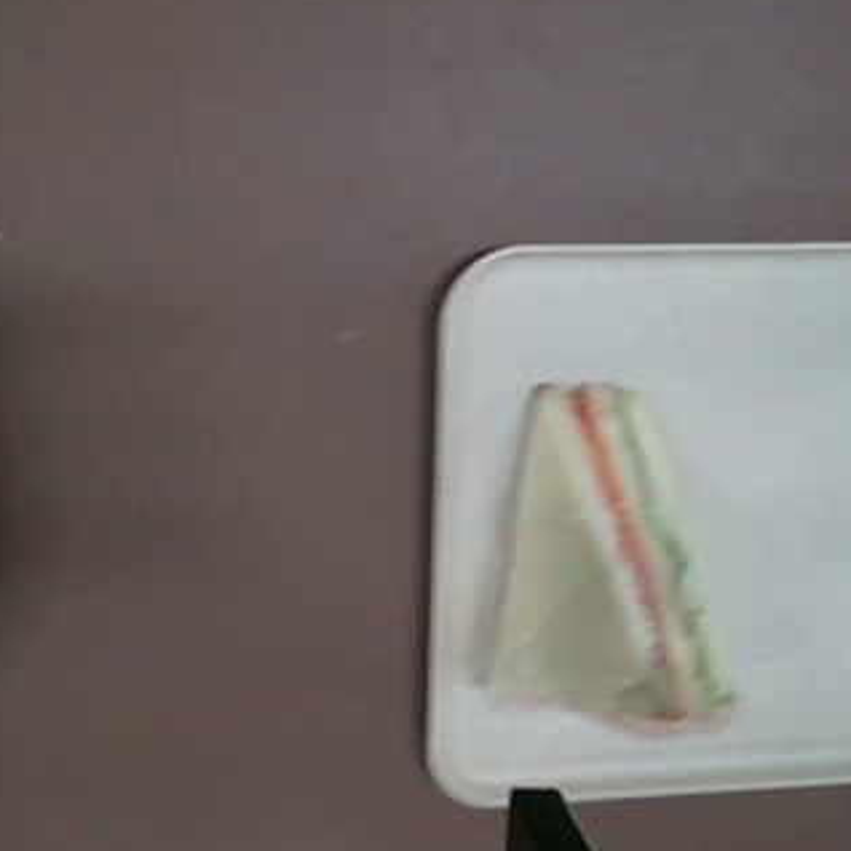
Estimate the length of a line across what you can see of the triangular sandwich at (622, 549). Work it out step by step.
True size ≈ 15.0 cm
Endpoints: (609, 721), (634, 395)
Size in pixels = sqrt((634 - 609)^2 + (721 - 395)^2) = 327 px
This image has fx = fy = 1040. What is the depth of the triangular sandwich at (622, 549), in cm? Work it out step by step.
Distance from the camera = focal length * true size / size in pixels = 1040 * 15.0 / 327 = 47.7 cm
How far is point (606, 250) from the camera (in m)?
0.440
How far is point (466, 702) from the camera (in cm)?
49.2
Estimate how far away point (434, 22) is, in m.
0.413
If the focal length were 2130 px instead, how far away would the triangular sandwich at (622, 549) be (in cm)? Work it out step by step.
Distance from the camera = focal length * true size / size in pixels = 2130 * 15.0 / 327 = 97.7 cm
